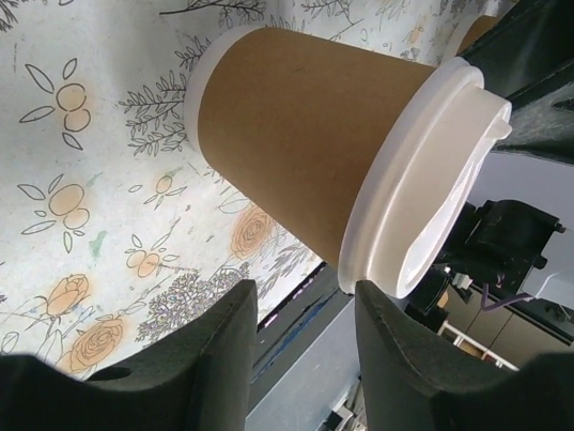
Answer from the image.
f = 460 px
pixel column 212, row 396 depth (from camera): 3.1 inches
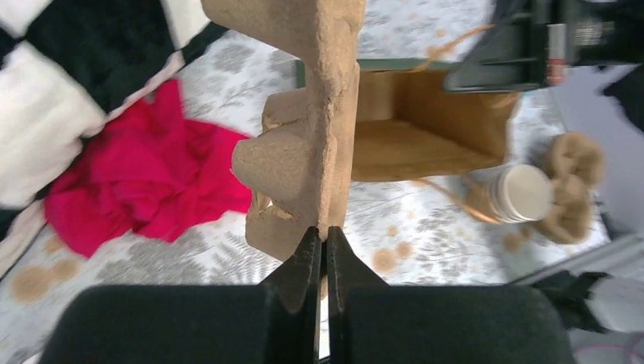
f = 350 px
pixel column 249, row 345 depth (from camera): 1.2 inches
